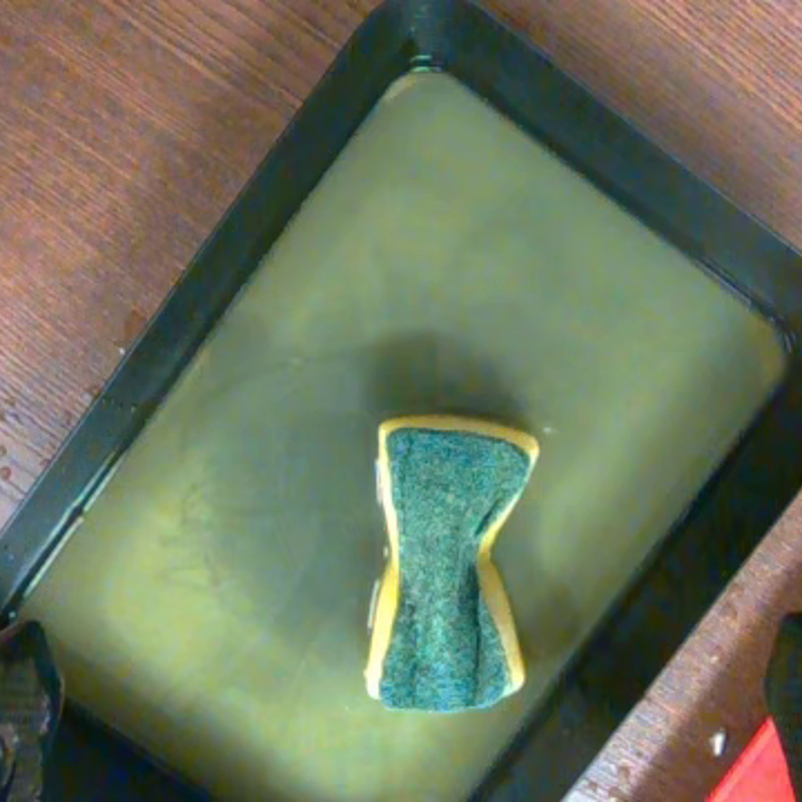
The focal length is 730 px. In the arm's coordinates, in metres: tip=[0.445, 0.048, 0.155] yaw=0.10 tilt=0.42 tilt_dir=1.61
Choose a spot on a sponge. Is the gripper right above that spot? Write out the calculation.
Sponge: at (453, 555)
Where the gripper would land: (403, 496)
Gap right in the picture ≈ 0.015 m
Gap up in the picture ≈ -0.019 m
Picture right, in the arm's axes = (cos(yaw), sin(yaw)) = (cos(0.10), sin(0.10)) = (0.995, 0.100)
Picture up, in the arm's axes = (-sin(yaw), cos(yaw)) = (-0.100, 0.995)
Move = gap right · picture right + gap up · picture up = 0.015 · (0.995, 0.100) + (-0.019) · (-0.100, 0.995) = (0.017, -0.017) m
Goal = tip + move = (0.445, 0.048) + (0.017, -0.017) = (0.462, 0.031) m
Distance to move = √(0.017² + (-0.017)²) = 0.024 m
Lined up (within 0.02 m)? 0.024 ≥ 0.02, so no
